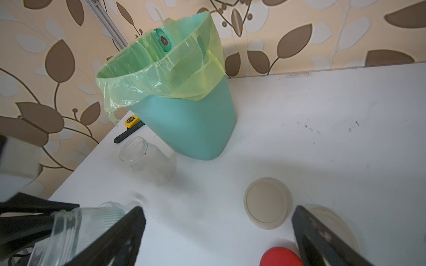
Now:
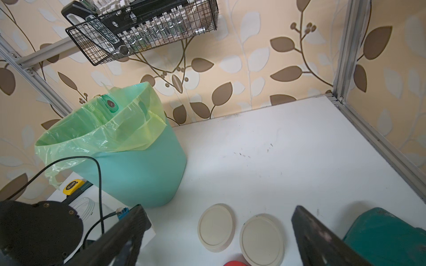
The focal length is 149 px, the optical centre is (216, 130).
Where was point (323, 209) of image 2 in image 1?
out of view
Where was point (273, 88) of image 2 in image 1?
[380, 38]
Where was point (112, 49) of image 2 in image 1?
out of view
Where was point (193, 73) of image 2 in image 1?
[260, 7]
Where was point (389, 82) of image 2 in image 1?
out of view
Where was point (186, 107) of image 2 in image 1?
[242, 56]
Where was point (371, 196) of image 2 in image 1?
out of view
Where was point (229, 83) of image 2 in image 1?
[310, 26]
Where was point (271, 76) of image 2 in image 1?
[385, 16]
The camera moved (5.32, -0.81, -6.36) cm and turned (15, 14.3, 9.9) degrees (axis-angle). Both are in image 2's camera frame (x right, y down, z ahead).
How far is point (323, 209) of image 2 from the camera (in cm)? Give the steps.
Same point in image 1: out of view, so can't triangulate
Depth ~ 30.0 cm
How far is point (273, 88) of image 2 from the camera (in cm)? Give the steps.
Same point in image 1: (380, 38)
Lens distortion: small, but non-square pixels can throw off triangulation
Depth ~ 59.9 cm
